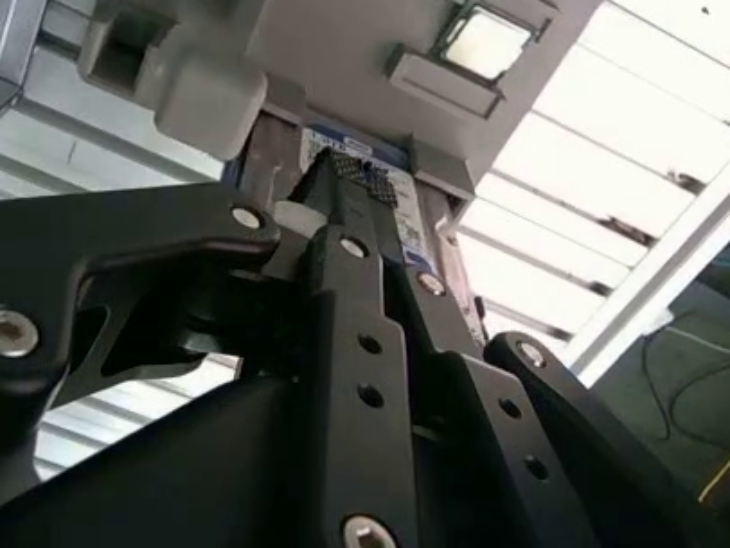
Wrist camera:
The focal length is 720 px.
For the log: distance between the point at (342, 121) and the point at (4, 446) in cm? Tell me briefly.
They're about 31.5 cm apart.

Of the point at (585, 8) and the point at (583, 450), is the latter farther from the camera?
No

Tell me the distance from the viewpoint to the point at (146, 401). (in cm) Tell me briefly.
The camera is 48.8 cm from the point at (146, 401).

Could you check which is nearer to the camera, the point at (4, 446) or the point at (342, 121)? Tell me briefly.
The point at (4, 446) is nearer the lens.

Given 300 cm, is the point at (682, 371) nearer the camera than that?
Yes

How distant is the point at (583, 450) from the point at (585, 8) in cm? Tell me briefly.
Best guess: 28.7 cm.

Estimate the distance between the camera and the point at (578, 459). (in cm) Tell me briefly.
Roughly 10.8 cm.

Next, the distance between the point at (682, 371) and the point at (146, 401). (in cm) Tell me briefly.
Roughly 142.0 cm.

